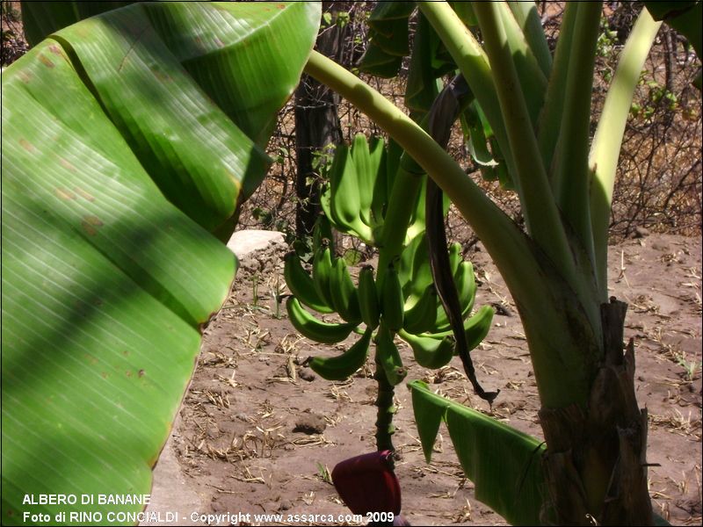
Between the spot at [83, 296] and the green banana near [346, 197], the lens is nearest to the spot at [83, 296].
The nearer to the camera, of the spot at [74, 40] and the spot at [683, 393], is the spot at [74, 40].
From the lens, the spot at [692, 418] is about 262cm away.
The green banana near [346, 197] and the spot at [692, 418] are 102cm apart.
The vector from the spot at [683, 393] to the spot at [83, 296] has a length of 181cm.
